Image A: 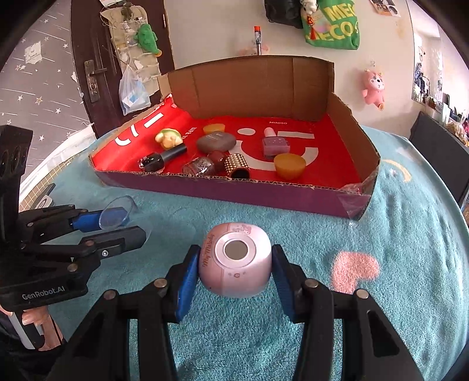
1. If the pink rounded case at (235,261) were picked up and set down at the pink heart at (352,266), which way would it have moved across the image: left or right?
Right.
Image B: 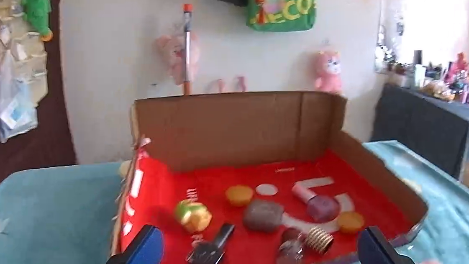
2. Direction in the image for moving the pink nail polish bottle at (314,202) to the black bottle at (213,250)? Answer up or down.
Down.
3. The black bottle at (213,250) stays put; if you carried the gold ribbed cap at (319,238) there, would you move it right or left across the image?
Left.
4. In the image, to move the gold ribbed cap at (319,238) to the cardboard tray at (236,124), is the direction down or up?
Up.
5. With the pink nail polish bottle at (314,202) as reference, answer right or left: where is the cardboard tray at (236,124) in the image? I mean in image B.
Left.
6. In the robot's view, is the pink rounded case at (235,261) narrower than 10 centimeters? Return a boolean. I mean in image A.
True
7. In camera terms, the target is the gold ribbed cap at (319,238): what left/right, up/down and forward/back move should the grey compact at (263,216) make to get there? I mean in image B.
6.6 centimeters to the right, 2.0 centimeters down, 3.3 centimeters back.
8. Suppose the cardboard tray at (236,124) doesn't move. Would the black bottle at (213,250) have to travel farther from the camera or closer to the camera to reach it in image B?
Farther.
